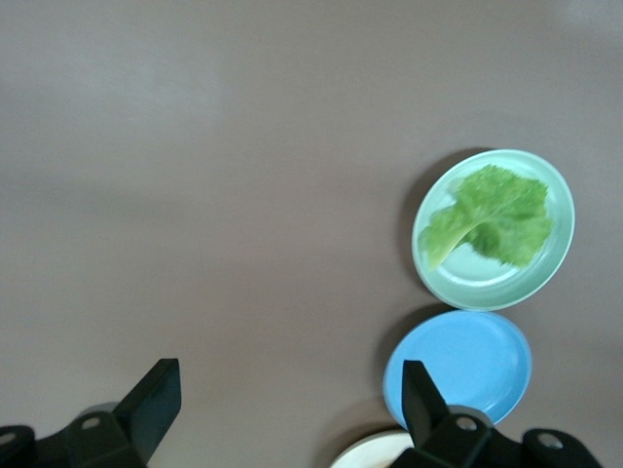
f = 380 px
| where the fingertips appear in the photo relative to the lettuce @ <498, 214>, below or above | below |
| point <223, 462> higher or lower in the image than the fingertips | lower |
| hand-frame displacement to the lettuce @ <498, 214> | 231 mm right, 66 mm up, 294 mm forward |
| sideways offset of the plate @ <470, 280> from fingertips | 210 mm right |
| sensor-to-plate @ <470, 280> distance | 483 mm |
